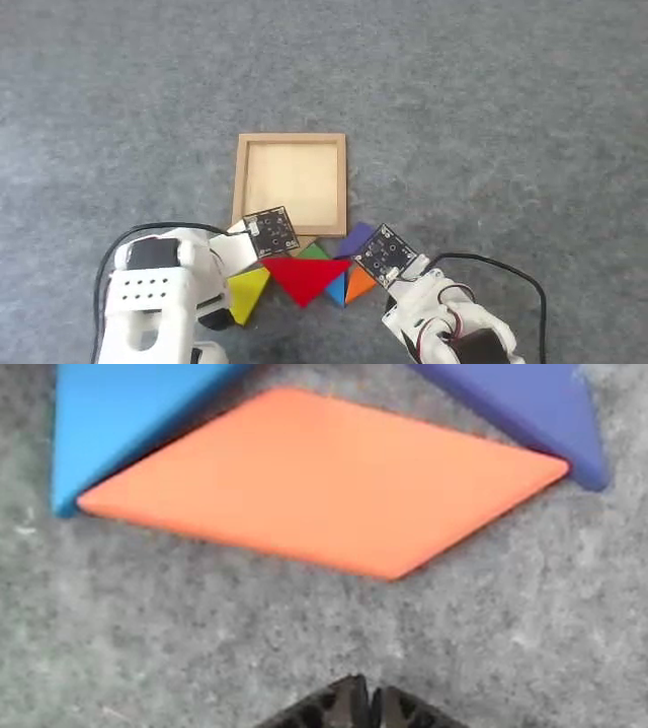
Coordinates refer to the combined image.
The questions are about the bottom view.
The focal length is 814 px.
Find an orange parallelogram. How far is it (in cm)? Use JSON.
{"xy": [316, 485], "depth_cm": 12.8}
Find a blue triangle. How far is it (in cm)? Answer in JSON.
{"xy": [119, 397], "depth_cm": 12.4}
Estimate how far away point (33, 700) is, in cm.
12.8
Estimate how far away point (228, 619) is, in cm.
13.3
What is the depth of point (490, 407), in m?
0.135
